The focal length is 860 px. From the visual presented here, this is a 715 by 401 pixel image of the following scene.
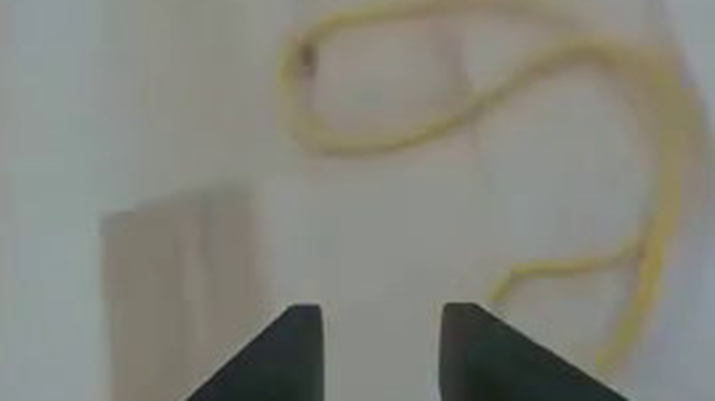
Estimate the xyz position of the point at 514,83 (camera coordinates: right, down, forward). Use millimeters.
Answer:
(33, -25, 188)

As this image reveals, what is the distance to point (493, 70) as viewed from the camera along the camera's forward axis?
0.624ft

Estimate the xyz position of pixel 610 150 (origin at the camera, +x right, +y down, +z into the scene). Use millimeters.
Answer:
(51, -10, 179)

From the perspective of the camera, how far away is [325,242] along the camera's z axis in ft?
0.608

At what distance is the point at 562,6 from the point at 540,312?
0.223ft

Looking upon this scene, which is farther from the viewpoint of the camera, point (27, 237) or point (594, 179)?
point (27, 237)

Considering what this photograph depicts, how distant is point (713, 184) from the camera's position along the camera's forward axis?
0.567ft

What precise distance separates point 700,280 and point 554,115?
0.044 meters

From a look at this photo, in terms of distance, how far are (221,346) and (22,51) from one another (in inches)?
3.86

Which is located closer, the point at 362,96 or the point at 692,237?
the point at 692,237

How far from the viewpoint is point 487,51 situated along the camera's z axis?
19.2 centimetres

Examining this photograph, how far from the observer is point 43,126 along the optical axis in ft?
0.690

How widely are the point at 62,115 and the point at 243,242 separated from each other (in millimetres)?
61

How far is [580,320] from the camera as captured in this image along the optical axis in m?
0.170

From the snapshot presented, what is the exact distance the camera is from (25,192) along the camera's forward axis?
0.205 meters

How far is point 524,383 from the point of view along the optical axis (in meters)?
0.082

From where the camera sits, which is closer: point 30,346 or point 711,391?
point 711,391

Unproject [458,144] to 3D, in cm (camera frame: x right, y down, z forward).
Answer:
(2.1, -1.2, 18.6)

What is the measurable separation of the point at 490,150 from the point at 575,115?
1.9 centimetres

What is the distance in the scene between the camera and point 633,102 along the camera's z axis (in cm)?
18.1

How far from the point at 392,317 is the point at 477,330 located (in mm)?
80
